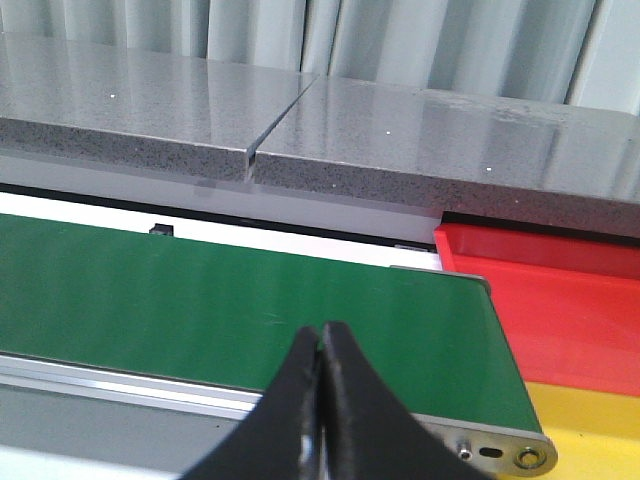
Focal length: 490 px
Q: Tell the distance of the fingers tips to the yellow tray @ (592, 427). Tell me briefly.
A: I estimate 31.4 centimeters.
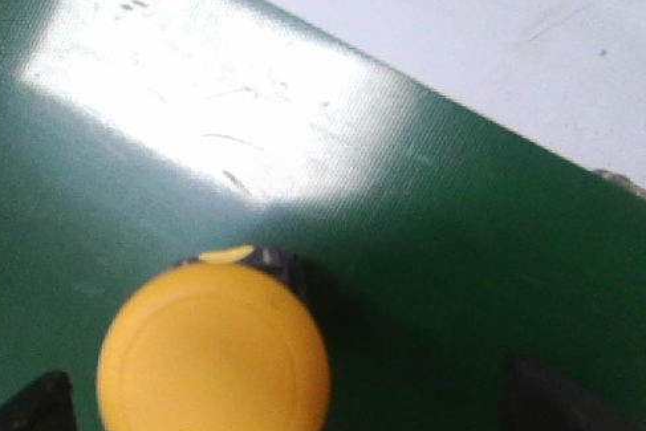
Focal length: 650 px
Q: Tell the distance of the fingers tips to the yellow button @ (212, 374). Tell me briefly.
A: I estimate 2.8 centimeters.
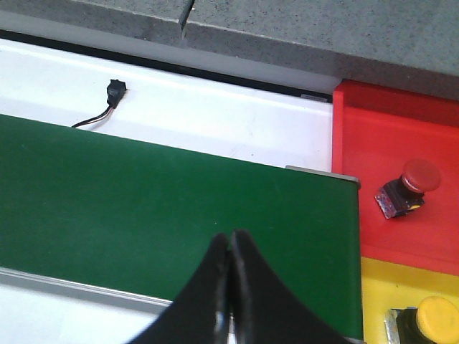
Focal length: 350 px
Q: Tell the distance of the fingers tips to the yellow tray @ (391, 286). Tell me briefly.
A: I estimate 32.6 centimeters.
